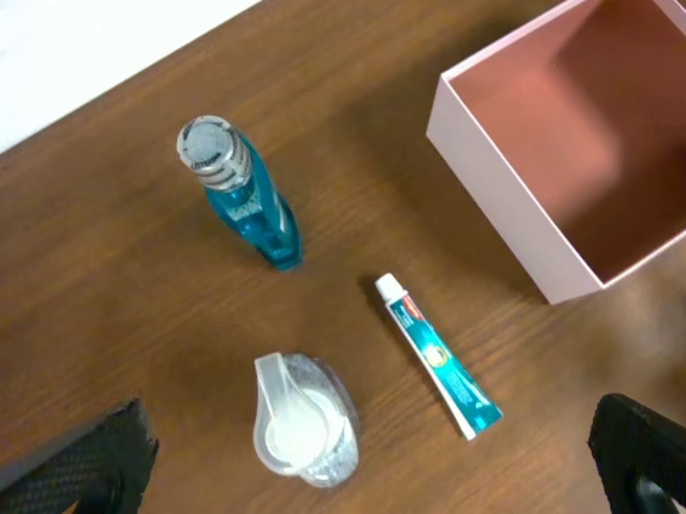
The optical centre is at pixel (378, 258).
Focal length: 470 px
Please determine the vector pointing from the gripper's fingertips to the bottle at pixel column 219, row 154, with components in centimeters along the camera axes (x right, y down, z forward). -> (-8.0, -8.7, 14.2)
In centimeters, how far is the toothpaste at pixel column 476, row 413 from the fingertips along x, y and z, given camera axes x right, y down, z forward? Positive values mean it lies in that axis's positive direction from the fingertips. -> (8.0, 9.1, 27.5)
